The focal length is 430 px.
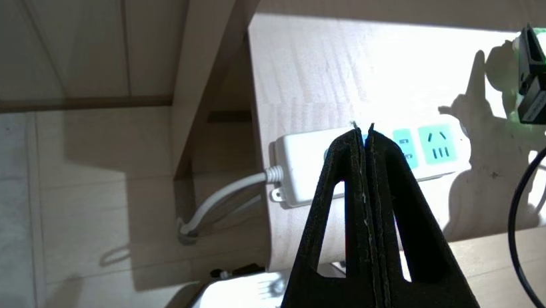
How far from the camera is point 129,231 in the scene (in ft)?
3.416

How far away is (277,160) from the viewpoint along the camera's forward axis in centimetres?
33.8

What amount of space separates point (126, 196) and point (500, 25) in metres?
0.875

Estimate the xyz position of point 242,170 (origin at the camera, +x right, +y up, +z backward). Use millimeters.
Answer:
(-76, -42, -1128)

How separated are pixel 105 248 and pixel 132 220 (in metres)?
0.081

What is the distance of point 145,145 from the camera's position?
1082mm

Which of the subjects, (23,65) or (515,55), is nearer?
(515,55)

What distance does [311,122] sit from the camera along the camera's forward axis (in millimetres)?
360

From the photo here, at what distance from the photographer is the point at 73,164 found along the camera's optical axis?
1037 mm

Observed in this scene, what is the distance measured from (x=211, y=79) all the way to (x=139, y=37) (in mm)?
375

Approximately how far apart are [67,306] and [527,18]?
3.351 feet

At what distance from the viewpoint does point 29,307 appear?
3.177 feet

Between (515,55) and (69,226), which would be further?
(69,226)

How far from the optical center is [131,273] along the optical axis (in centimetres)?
102.7

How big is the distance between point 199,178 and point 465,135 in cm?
81.4

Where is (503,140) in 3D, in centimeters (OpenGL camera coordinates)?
(23.7, 1.4, -42.0)

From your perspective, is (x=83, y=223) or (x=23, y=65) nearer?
(x=23, y=65)

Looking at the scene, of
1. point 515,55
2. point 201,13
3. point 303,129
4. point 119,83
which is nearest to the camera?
point 303,129

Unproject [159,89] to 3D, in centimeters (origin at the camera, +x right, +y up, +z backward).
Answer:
(-25.3, 14.6, -101.5)

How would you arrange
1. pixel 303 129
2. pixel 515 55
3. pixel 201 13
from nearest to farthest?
pixel 303 129 < pixel 515 55 < pixel 201 13

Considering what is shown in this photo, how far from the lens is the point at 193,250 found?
1068 millimetres

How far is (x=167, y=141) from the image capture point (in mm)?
1096

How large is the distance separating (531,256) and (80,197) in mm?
1314
